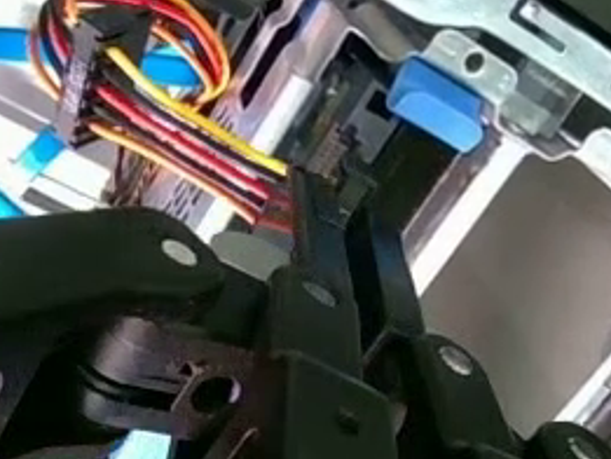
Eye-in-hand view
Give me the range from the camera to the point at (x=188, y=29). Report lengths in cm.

Around 20.0 centimeters.

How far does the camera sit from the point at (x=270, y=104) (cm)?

Around 17.3 centimeters.

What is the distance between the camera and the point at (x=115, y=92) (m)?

Around 0.156 meters.

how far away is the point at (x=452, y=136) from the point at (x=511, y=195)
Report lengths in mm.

Around 125 millimeters.

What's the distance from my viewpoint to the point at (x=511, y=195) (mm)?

Around 280 millimeters.

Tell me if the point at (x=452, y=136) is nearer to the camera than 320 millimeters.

Yes.

